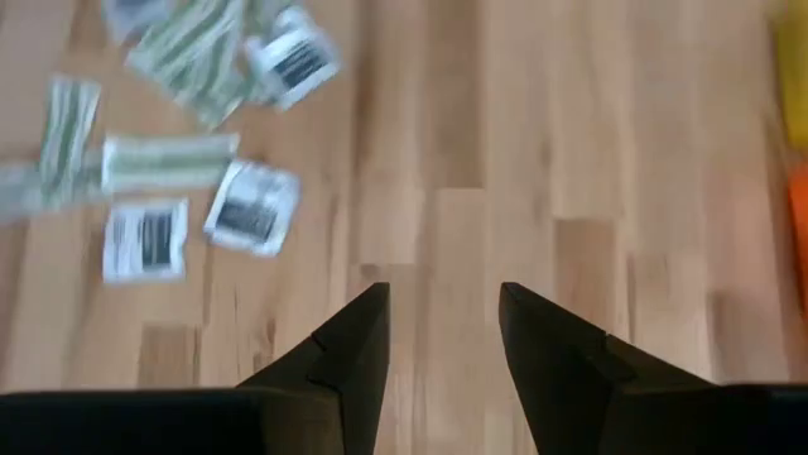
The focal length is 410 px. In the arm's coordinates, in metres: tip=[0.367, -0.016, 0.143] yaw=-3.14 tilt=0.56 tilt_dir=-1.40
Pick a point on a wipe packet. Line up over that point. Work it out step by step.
Wipe packet: at (248, 221)
Where the gripper would land: (451, 304)
Offset right in the image ≈ -0.131 m
Offset up in the image ≈ 0.052 m
Image right, in the arm's axes = (cos(yaw), sin(yaw)) = (cos(-3.14), sin(-3.14)) = (-1.000, -0.002)
Image up, in the arm's axes = (-sin(yaw), cos(yaw)) = (0.002, -1.000)
Move = offset right · image right + offset up · image up = -0.131 · (-1.000, -0.002) + 0.052 · (0.002, -1.000) = (0.131, -0.052) m
Goal = tip + move = (0.367, -0.016) + (0.131, -0.052) = (0.498, -0.068) m
Length of the move = √(0.131² + (-0.052)²) = 0.141 m
Already lined up (within 0.02 m)? 0.141 ≥ 0.02, so no
